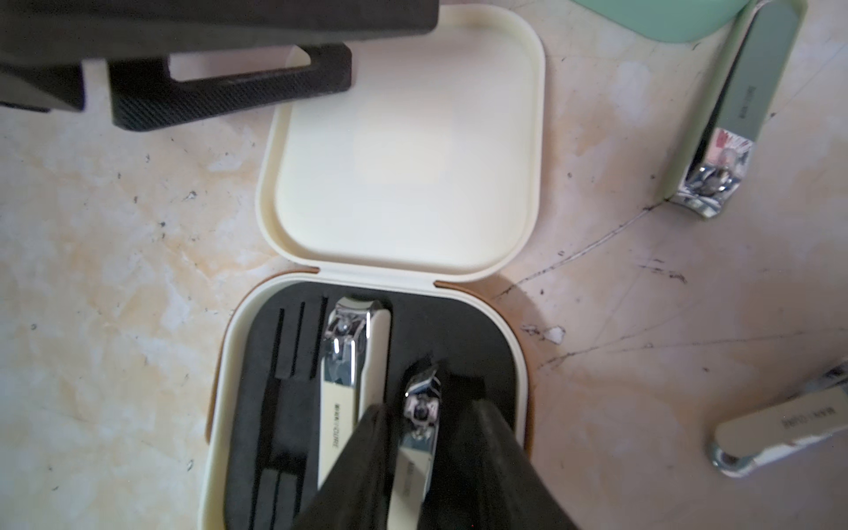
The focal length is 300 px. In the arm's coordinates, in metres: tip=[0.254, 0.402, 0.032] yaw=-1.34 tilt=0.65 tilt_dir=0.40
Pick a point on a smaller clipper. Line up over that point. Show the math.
Smaller clipper: at (421, 413)
Spot straight below the gripper: (425, 428)
Error right in the picture: about -0.001 m
Error up in the picture: about 0.004 m
Picture right, in the arm's axes = (cos(yaw), sin(yaw)) = (cos(-1.34), sin(-1.34)) = (0.229, -0.973)
Picture up, in the arm's axes = (-sin(yaw), cos(yaw)) = (0.973, 0.229)
Move = error right * picture right + error up * picture up = -0.001 * (0.229, -0.973) + 0.004 * (0.973, 0.229) = (0.004, 0.002) m
New position = tip + move = (0.254, 0.402) + (0.004, 0.002) = (0.258, 0.404) m
Length of the move = sqrt(0.004^2 + 0.002^2) = 0.004 m
Lined up before moving (within 0.02 m)? 0.004 < 0.02, so yes
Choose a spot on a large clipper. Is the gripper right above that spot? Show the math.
Large clipper: at (352, 362)
Spot straight below the gripper: (425, 428)
Error right in the picture: about -0.024 m
Error up in the picture: about 0.020 m
Picture right, in the arm's axes = (cos(yaw), sin(yaw)) = (cos(-1.34), sin(-1.34)) = (0.229, -0.973)
Picture up, in the arm's axes = (-sin(yaw), cos(yaw)) = (0.973, 0.229)
Move = error right * picture right + error up * picture up = -0.024 * (0.229, -0.973) + 0.020 * (0.973, 0.229) = (0.014, 0.028) m
New position = tip + move = (0.254, 0.402) + (0.014, 0.028) = (0.268, 0.430) m
Length of the move = sqrt(0.014^2 + 0.028^2) = 0.031 m
Lined up (within 0.02 m)? 0.031 >= 0.02, so no
